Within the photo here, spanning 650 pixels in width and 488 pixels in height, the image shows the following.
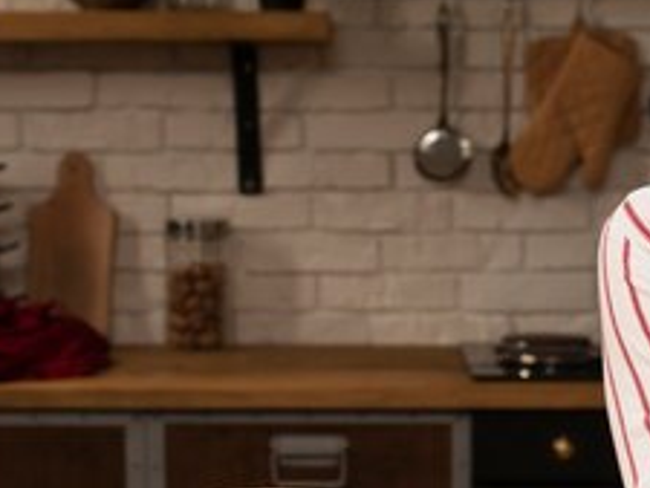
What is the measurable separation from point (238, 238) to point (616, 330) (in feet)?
7.68

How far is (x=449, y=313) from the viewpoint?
15.2 ft

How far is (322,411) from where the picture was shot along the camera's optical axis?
13.1ft

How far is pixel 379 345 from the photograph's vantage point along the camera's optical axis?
464 centimetres

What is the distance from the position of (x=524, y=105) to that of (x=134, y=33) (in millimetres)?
803

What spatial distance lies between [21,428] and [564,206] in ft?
4.08

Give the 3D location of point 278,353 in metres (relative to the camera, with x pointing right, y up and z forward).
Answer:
(-0.09, -0.21, 4.52)

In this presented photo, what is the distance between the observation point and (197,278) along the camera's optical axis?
4537mm

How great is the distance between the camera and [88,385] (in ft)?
13.2

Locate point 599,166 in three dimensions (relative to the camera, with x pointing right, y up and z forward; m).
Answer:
(0.54, 0.15, 4.57)

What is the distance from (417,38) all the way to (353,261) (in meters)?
0.46

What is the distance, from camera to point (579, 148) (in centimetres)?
458

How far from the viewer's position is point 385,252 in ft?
15.2

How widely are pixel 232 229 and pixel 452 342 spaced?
19.4 inches

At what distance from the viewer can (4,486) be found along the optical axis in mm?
4006

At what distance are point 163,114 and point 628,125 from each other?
925 mm

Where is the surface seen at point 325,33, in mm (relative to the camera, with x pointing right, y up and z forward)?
(1, 389, 4297)

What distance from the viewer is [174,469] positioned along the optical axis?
4008 millimetres
